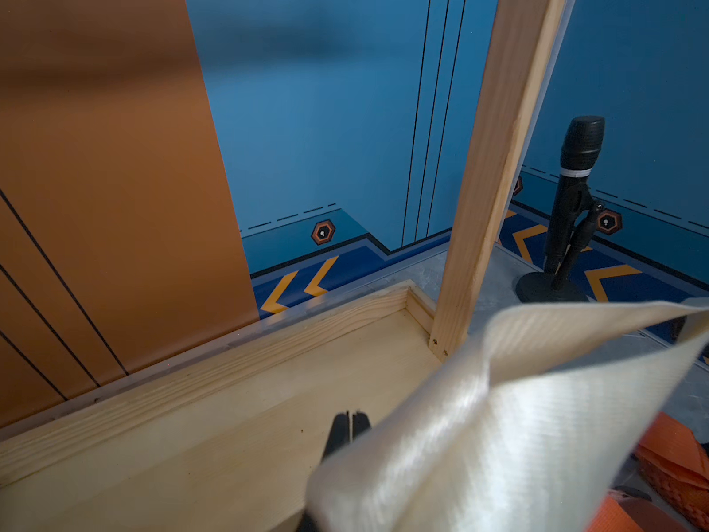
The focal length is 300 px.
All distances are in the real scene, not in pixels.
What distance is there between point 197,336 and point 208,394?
0.119 m

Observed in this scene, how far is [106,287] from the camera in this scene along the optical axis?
0.370m

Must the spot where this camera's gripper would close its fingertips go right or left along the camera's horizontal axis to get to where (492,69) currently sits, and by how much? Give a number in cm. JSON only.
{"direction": "right", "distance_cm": 11.7}

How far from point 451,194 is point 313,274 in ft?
1.145

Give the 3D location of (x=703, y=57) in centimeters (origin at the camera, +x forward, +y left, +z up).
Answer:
(40.8, -48.0, 26.8)

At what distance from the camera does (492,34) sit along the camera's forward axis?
0.243 metres

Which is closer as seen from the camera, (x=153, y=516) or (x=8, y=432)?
(x=153, y=516)

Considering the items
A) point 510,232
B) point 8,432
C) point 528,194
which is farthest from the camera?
point 510,232

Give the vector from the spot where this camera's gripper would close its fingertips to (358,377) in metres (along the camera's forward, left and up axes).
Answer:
(0.323, -0.005, -0.097)

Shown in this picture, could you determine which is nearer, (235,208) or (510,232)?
(235,208)

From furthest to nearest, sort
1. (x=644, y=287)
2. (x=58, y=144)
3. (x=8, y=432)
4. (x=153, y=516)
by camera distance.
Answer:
1. (x=644, y=287)
2. (x=8, y=432)
3. (x=58, y=144)
4. (x=153, y=516)

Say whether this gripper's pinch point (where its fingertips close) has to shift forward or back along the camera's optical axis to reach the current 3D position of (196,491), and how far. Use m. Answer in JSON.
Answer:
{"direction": "back", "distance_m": 0.020}

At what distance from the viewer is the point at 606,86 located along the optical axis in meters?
0.503

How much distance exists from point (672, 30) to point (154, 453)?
2.815 ft

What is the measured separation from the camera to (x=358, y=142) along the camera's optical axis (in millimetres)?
466

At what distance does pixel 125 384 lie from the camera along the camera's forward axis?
42.4cm

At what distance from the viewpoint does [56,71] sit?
0.260 metres

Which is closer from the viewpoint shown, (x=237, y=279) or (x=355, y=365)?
(x=355, y=365)

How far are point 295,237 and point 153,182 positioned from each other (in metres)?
0.205

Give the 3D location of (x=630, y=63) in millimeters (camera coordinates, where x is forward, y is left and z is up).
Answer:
(470, -439, 301)

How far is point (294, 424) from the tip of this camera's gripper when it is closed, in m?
0.312

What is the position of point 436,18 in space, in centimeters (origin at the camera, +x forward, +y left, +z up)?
(43.4, -12.1, 34.2)

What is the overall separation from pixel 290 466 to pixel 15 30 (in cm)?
44.9

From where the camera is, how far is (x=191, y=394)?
38.1cm

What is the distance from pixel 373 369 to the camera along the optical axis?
1.410 ft

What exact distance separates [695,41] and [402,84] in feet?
1.317

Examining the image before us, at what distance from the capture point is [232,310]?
49.1 cm
